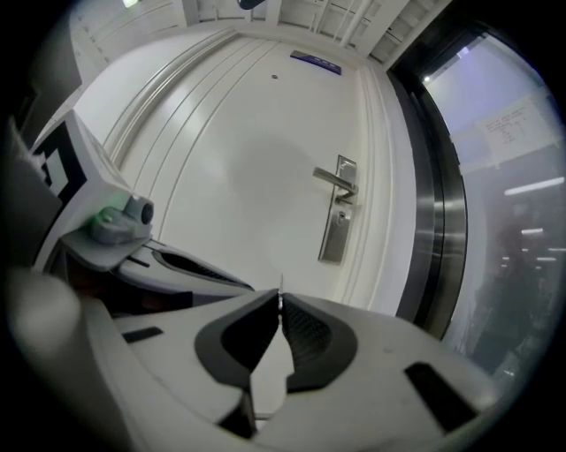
Prompt: Check whether the distance from the camera to point column 379, row 252 exceeds 0.13 m. Yes or no?
Response: yes

Prompt: What depth does the camera see point column 220, row 244 at? Reply in plain English.
Response: Somewhere near 0.308 m.

Prompt: How much distance lies between point column 314, row 284 and point column 298, row 255, point to point? Reply in plain English.
Response: Around 0.096 m, point to point.

Prompt: How far off is point column 361, row 303 from whoever took this picture? Reply in plain English.
Response: About 0.316 m from the camera.

